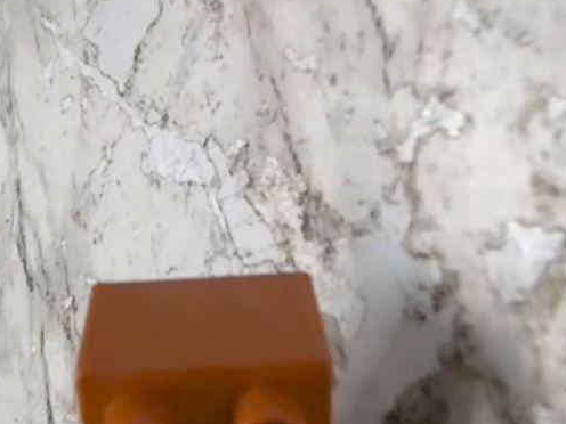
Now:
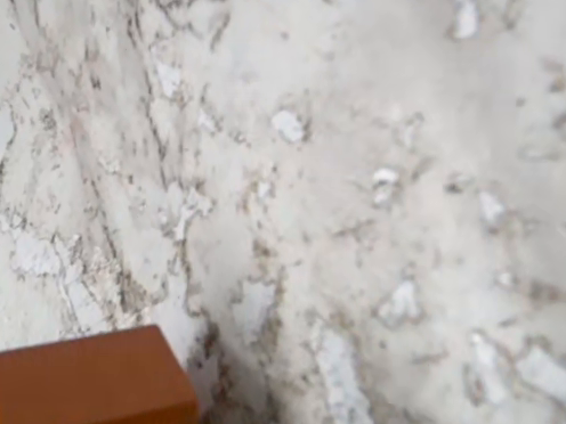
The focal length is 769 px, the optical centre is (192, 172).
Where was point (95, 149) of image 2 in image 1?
[280, 40]
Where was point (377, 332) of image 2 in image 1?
out of view
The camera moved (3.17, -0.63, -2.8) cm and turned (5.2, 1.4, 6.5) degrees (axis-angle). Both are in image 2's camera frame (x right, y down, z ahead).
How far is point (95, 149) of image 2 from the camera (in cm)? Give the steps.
Same point in image 1: (280, 40)
Lens distortion: small, but non-square pixels can throw off triangulation
Depth by eye ≈ 16.8 cm
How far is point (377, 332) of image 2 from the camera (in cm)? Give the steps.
Same point in image 1: out of view, so can't triangulate
Depth by eye ≈ 10.9 cm
